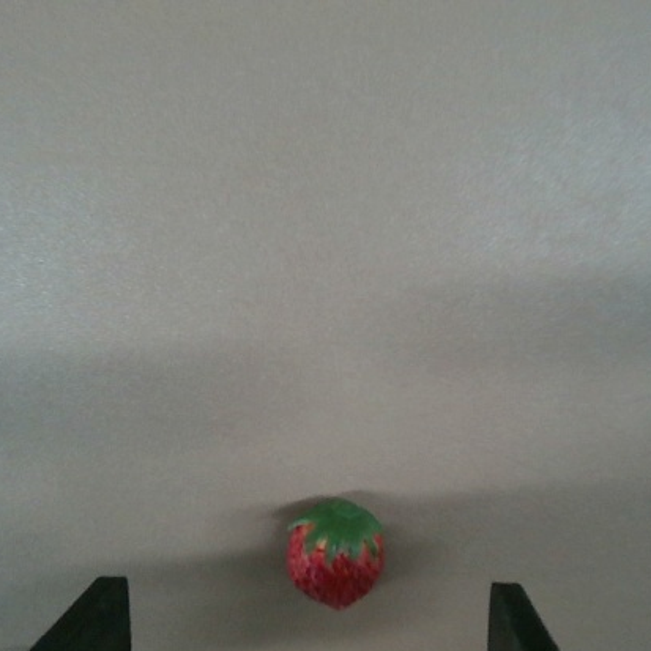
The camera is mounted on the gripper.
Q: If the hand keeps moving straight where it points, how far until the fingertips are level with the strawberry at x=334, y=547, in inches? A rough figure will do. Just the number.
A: 1
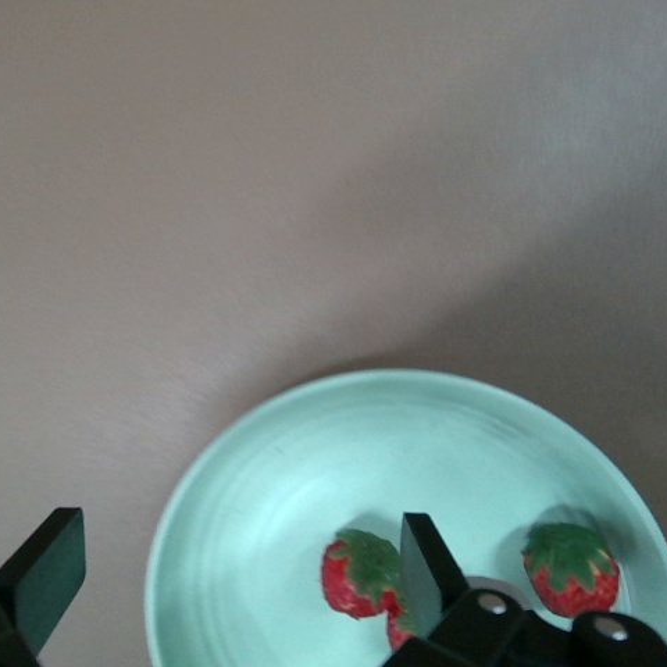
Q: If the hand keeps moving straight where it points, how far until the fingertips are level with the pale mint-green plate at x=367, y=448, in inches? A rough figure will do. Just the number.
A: 2
